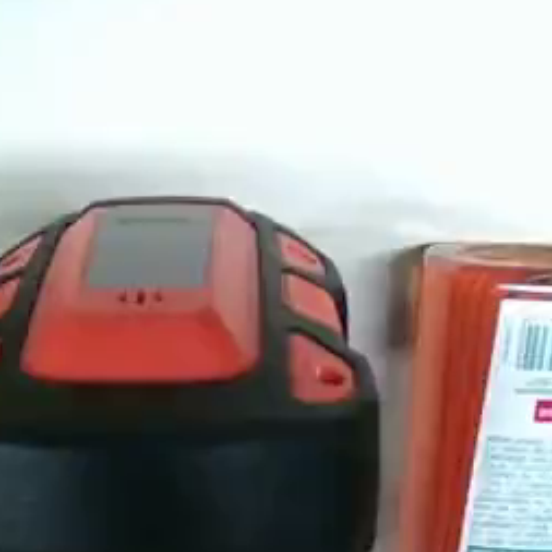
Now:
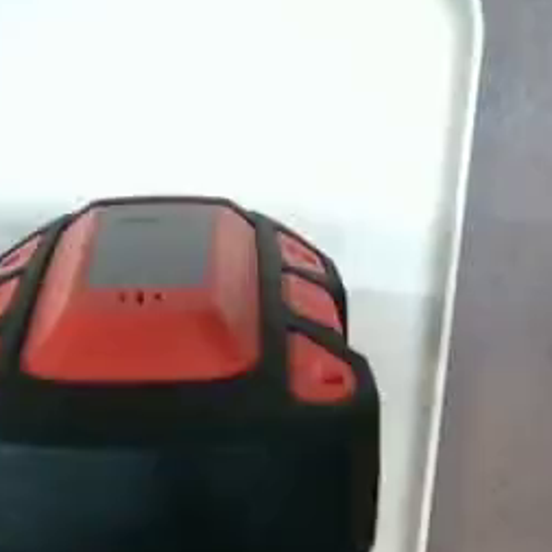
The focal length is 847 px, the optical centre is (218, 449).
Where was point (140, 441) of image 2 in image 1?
on the gripper
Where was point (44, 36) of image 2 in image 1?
out of view
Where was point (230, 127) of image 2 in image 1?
[519, 58]
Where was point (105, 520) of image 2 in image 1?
moved
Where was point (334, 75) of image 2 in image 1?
out of view
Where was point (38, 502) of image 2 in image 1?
on the gripper
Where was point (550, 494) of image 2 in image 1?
out of view
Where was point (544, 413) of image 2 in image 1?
out of view
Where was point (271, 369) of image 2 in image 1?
on the gripper
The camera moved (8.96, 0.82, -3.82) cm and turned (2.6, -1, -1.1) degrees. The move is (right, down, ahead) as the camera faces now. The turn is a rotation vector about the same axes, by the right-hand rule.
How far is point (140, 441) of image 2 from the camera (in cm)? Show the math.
Match in image 1: it moves with the camera, so can't triangulate
Depth ≈ 8.5 cm
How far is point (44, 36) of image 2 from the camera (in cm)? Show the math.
Match in image 1: out of view, so can't triangulate
Depth ≈ 28.0 cm
